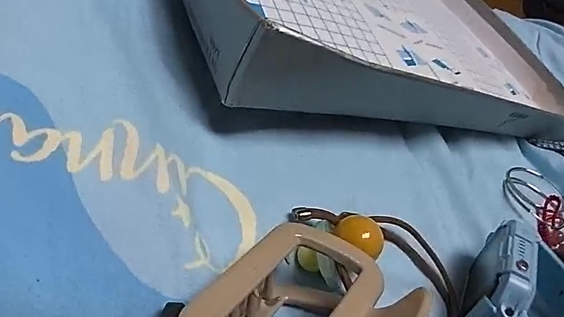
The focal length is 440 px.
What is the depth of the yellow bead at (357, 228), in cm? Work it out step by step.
Real span ≈ 1.6 cm
Edges: (342, 219), (383, 245)
Apparent span = sqrt((383 - 342)^2 + (245 - 219)^2) = 49 px
Distance = focal length * real span / apparent span = 440 * 1.6 / 49 = 14.4 cm
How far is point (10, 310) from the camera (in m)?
0.078
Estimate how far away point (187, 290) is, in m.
0.109
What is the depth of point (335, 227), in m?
0.146
